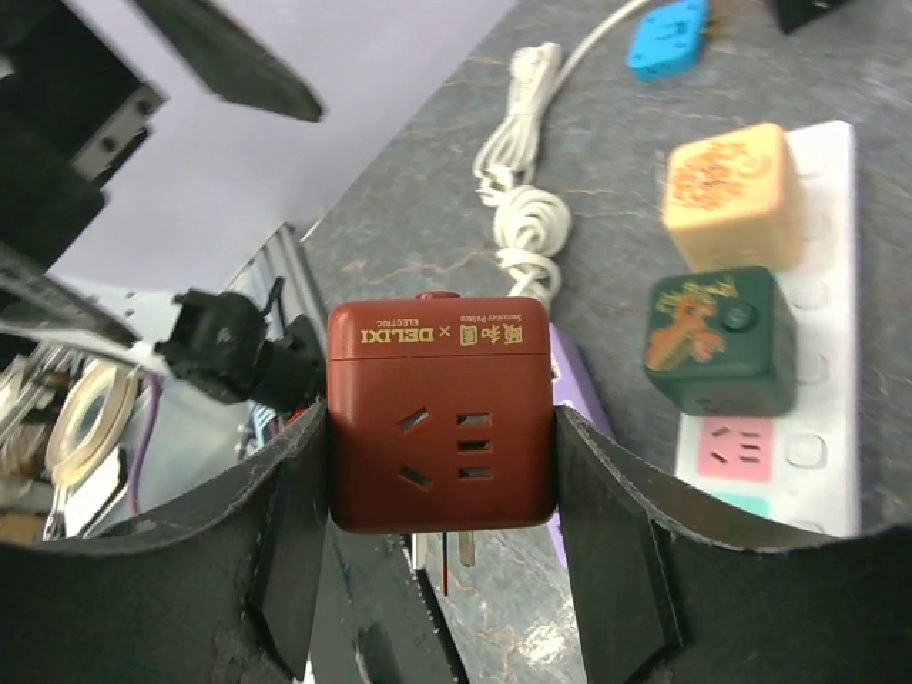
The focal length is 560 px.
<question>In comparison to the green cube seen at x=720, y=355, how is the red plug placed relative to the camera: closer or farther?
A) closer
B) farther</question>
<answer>A)</answer>
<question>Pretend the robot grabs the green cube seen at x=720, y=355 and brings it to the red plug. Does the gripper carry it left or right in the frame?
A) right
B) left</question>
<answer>B)</answer>
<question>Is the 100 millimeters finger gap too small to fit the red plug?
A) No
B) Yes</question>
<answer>A)</answer>
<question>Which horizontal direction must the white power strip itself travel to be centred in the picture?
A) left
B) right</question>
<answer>A)</answer>
